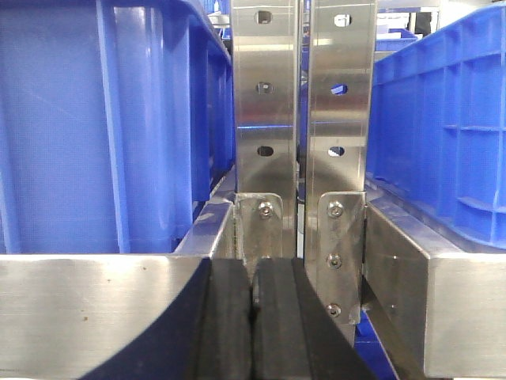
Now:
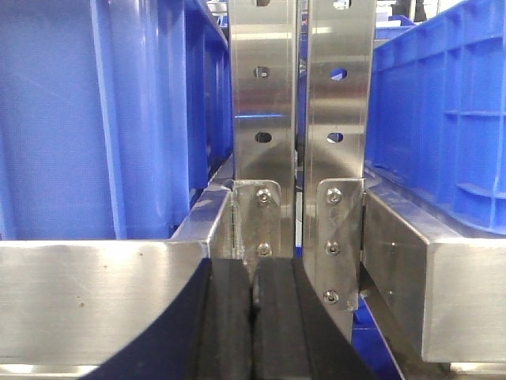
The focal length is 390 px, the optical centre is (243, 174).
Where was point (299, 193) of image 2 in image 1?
[300, 205]
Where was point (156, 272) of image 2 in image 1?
[159, 286]
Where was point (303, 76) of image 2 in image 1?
[305, 88]
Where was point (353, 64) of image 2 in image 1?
[354, 76]
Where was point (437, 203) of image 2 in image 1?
[438, 216]
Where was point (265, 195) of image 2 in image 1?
[267, 208]
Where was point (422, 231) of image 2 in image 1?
[423, 246]
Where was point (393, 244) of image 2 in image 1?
[394, 257]
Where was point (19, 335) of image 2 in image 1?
[22, 348]
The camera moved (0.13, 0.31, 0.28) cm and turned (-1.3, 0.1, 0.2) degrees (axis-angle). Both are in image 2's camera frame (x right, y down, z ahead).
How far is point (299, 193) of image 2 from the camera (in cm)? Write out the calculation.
Same point in image 1: (300, 205)
Lens distortion: small
Corrected for the turn = (300, 205) rotated by (1.3, -0.1, -0.2) degrees = (299, 196)
Shift in y = 196 − 193 = 3 px, too small to triangulate
Depth ≈ 32.9 cm
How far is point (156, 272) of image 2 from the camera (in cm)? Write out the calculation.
Same point in image 1: (159, 286)
Lens distortion: small
Corrected for the turn = (159, 286) rotated by (1.3, -0.1, -0.2) degrees = (159, 277)
Shift in y = 277 − 272 = 5 px, too small to triangulate
Depth ≈ 21.3 cm
